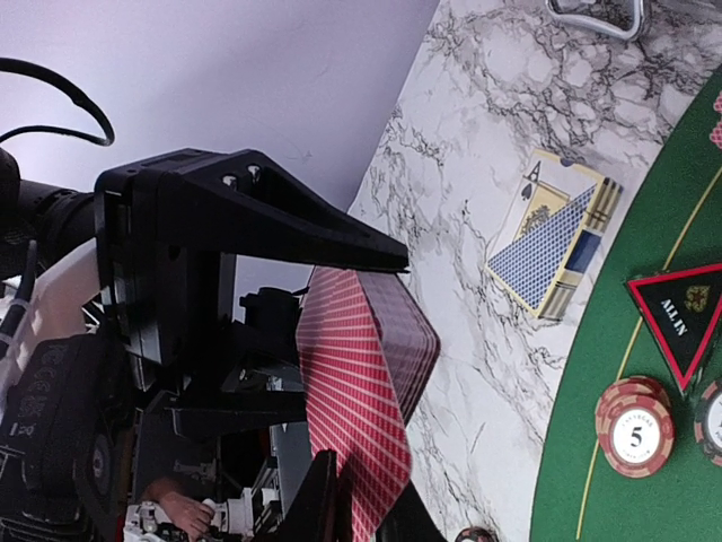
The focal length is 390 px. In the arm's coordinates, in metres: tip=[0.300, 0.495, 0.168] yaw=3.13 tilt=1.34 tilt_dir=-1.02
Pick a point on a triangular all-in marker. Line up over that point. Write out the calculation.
Triangular all-in marker: at (680, 302)
Where the gripper would land: (356, 465)
Error right in the image ≈ 0.046 m
Error up in the image ≈ 0.049 m
Image right, in the arm's axes = (cos(yaw), sin(yaw)) = (cos(3.13), sin(3.13)) = (-1.000, 0.012)
Image up, in the arm's axes = (-sin(yaw), cos(yaw)) = (-0.012, -1.000)
Move = error right × image right + error up × image up = 0.046 × (-1.000, 0.012) + 0.049 × (-0.012, -1.000) = (-0.047, -0.048) m
New position = tip + move = (0.300, 0.495) + (-0.047, -0.048) = (0.253, 0.447) m
Length of the move = √((-0.047)² + (-0.048)²) = 0.067 m
Lined up already (within 0.02 m)? 0.067 ≥ 0.02, so no
